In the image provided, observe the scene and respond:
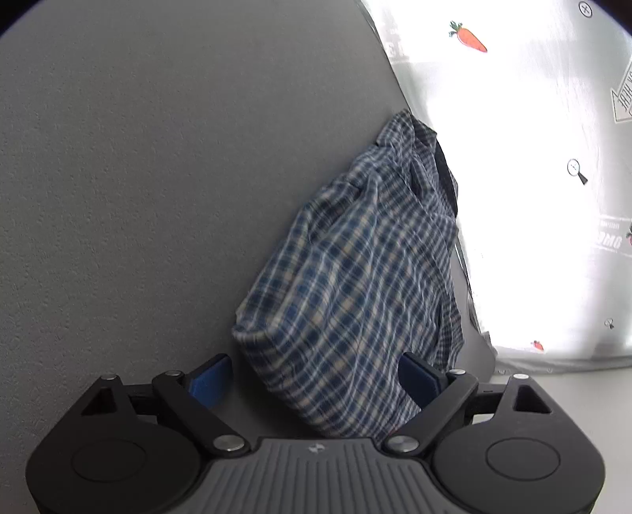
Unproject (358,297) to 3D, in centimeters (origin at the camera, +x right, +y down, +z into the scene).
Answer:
(2.7, 0.6, 19.0)

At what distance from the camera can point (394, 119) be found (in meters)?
0.360

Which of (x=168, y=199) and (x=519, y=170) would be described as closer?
(x=168, y=199)

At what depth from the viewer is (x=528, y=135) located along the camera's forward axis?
345 millimetres

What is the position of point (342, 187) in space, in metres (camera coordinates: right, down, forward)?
(0.020, -0.079, 0.218)

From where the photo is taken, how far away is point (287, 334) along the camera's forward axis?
0.149m

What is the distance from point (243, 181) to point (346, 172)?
11.3 centimetres

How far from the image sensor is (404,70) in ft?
1.312

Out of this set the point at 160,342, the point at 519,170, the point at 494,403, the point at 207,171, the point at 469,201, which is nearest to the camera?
the point at 494,403

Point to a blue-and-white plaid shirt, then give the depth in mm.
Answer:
[355,276], 193 mm

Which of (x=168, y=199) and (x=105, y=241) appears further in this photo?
(x=168, y=199)

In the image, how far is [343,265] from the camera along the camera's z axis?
7.55 inches

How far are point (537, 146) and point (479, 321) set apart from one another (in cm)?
55.7

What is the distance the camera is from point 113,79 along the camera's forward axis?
0.094m

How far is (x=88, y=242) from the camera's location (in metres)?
0.097

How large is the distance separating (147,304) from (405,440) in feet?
0.392

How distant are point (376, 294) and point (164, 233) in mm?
144

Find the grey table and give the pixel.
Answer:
(138, 197)

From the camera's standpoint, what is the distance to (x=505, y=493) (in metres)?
0.037
